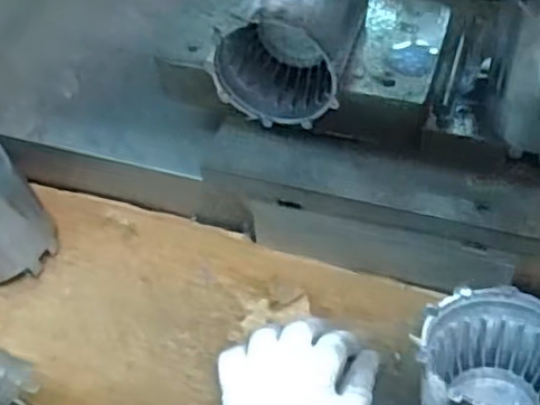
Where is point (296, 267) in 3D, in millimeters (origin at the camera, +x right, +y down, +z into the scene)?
(23, 54, 585)

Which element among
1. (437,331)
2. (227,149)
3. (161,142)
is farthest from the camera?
(161,142)

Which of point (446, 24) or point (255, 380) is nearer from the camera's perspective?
point (255, 380)

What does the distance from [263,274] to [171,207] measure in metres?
0.113

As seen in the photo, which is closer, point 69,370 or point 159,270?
point 69,370

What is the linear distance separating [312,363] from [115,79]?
34.2 centimetres

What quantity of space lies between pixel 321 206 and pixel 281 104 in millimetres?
85

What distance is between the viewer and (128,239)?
62.8 cm

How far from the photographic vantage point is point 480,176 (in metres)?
0.512

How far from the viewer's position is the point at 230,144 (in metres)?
0.560

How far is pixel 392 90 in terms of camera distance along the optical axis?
0.519 m

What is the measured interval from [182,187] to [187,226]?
0.115ft

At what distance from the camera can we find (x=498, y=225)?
1.634 ft

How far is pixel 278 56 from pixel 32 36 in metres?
0.323

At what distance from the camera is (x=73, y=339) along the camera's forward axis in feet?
1.838

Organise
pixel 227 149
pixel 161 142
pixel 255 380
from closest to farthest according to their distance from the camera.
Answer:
pixel 255 380
pixel 227 149
pixel 161 142

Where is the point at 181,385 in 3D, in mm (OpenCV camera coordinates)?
(-65, 137, 530)

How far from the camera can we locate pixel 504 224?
0.497m

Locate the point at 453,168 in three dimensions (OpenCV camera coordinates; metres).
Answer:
(0.136, -0.025, 0.518)

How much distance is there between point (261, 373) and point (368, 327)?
3.90 inches

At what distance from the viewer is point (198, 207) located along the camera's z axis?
63.1 centimetres

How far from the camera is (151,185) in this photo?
2.116 feet

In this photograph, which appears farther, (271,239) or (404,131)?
(271,239)
